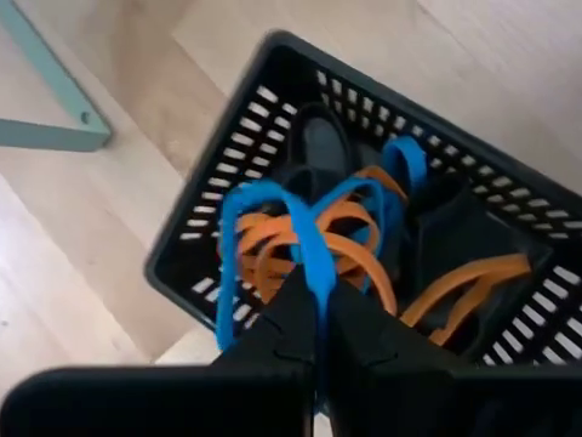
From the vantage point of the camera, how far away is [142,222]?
0.22 metres

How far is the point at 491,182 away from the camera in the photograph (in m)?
0.15

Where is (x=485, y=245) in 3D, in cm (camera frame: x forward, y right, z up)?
(17.5, 8.5, -1.2)

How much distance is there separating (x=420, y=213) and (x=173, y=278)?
0.342 feet

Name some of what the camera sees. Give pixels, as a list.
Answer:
- blue band (306, 244)

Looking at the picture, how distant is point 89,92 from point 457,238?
210mm

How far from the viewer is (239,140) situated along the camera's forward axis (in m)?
0.17

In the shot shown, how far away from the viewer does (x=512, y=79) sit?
0.560 ft

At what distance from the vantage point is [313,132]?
190 mm

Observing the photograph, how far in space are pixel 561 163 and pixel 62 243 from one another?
0.27 metres

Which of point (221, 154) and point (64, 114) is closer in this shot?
point (221, 154)

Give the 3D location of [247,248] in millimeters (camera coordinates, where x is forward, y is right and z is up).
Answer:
(165, -18, -12)

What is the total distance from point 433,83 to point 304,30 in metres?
0.07

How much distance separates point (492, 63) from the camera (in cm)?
17.2

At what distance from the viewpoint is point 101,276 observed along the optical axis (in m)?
0.23

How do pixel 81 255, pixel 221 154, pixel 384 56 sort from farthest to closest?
1. pixel 81 255
2. pixel 384 56
3. pixel 221 154

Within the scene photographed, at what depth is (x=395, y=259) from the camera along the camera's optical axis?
161 millimetres

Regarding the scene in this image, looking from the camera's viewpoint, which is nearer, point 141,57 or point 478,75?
point 478,75
